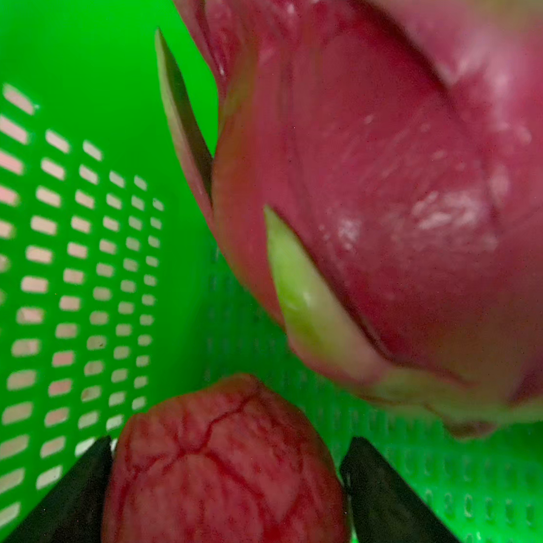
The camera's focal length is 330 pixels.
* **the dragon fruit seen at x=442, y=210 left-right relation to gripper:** right
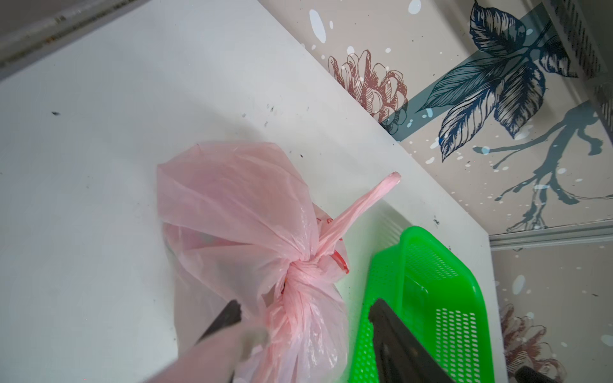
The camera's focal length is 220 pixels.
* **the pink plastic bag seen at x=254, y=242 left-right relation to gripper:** left
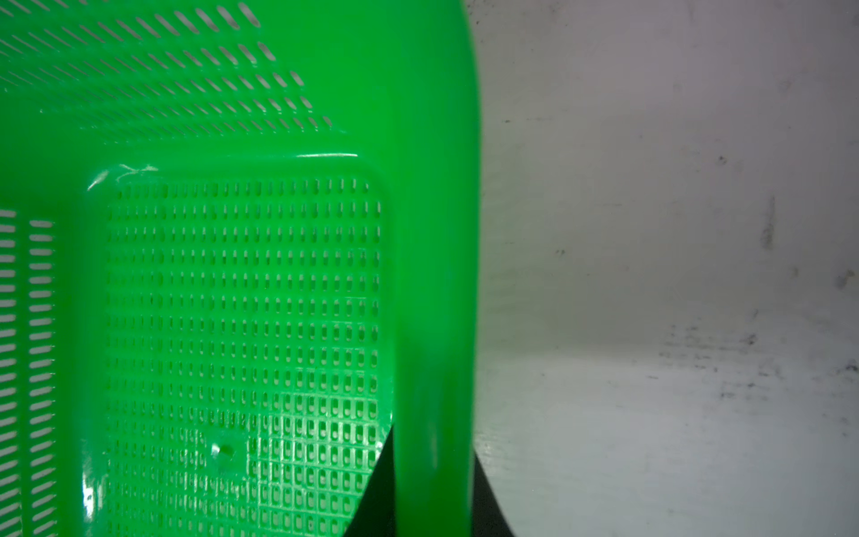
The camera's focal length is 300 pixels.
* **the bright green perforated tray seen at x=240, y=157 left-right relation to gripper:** left
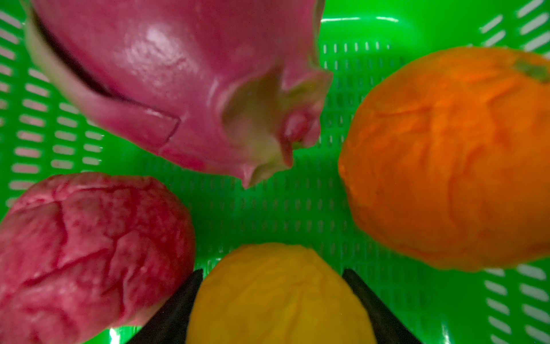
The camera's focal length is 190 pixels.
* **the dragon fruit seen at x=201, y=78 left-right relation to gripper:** left
